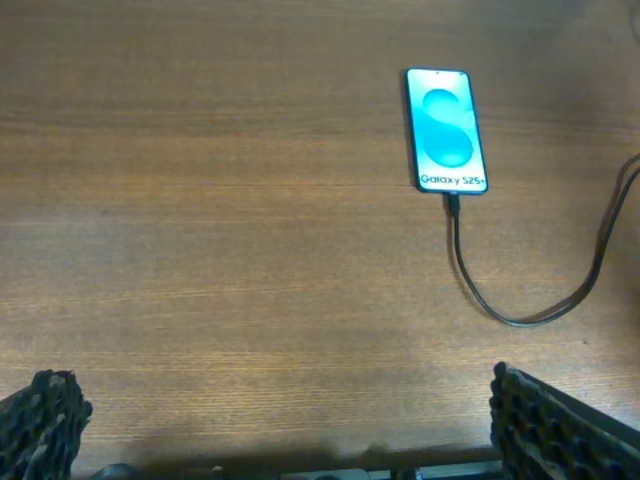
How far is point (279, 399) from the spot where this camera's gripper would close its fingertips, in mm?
289

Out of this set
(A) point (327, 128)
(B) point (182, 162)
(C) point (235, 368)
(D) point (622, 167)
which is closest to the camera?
(C) point (235, 368)

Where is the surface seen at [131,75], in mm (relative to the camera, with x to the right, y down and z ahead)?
(-203, -177, 452)

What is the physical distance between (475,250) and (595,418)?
15.31 inches

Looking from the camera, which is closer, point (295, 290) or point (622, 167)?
point (295, 290)

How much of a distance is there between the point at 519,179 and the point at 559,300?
0.441 ft

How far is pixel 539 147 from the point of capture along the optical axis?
504mm

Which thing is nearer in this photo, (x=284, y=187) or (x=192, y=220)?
(x=192, y=220)

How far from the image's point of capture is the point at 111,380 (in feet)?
1.139

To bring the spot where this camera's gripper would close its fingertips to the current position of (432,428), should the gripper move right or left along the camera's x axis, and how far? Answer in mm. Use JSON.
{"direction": "right", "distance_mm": 104}

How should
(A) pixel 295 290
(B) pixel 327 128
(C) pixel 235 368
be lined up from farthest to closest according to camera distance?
(B) pixel 327 128 → (A) pixel 295 290 → (C) pixel 235 368

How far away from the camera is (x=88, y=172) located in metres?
0.406

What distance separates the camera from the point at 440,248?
439 millimetres

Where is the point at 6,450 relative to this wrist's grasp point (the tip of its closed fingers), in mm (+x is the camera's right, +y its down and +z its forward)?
(-45, 1, -27)

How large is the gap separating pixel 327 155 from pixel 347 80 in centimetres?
10.3

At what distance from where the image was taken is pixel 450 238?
444 millimetres

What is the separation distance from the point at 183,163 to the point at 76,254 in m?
0.132

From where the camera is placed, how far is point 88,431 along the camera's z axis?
33.1 centimetres

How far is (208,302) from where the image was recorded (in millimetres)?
383

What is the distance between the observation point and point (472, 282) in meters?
0.432

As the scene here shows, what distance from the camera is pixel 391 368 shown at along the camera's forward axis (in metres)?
0.390

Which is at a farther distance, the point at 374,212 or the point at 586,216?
the point at 586,216

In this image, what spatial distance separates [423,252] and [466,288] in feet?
0.174

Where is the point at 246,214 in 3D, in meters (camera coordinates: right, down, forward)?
(-0.072, -0.025, 0.418)

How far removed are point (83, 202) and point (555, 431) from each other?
420 mm

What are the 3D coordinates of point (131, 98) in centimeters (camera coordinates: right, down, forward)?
(-19.9, -14.9, 44.2)

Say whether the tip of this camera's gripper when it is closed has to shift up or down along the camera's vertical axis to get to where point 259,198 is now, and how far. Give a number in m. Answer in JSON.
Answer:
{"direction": "up", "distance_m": 0.075}
